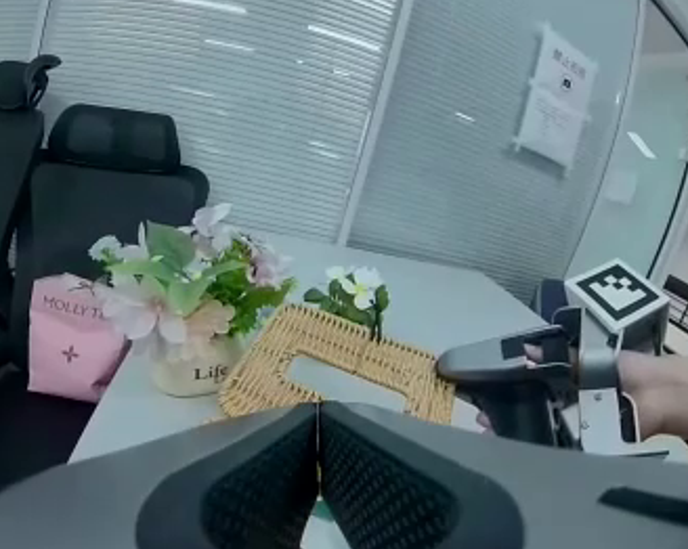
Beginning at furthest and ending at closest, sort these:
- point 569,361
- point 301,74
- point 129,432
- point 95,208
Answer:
1. point 301,74
2. point 95,208
3. point 129,432
4. point 569,361

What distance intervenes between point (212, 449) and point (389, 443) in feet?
0.15

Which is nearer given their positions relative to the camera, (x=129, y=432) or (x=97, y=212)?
(x=129, y=432)

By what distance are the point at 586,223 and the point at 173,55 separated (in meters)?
1.73

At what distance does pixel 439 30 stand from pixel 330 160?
56.8 centimetres

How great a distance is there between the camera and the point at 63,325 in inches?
19.89

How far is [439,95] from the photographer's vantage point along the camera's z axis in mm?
930

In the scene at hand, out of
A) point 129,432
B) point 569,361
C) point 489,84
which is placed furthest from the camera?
point 489,84

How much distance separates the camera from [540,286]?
3.721ft

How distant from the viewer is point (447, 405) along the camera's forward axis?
0.821 ft

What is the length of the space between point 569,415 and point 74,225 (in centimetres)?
95.8

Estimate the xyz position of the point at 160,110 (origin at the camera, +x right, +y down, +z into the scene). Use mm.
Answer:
(-521, -471, 748)

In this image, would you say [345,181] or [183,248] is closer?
[183,248]

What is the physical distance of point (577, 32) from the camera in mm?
916

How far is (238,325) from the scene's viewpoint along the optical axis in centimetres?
31.3

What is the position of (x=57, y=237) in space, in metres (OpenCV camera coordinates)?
(-0.699, -0.081, 0.596)

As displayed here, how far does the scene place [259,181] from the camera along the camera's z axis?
90.5 centimetres

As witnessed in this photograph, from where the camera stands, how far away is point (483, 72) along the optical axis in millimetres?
923

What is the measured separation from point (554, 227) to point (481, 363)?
4.256 feet

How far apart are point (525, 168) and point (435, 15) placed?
64.0 cm

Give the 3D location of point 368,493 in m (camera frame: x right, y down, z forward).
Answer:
(0.007, 0.060, 0.078)

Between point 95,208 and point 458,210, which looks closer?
point 95,208

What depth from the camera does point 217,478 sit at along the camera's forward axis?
57mm
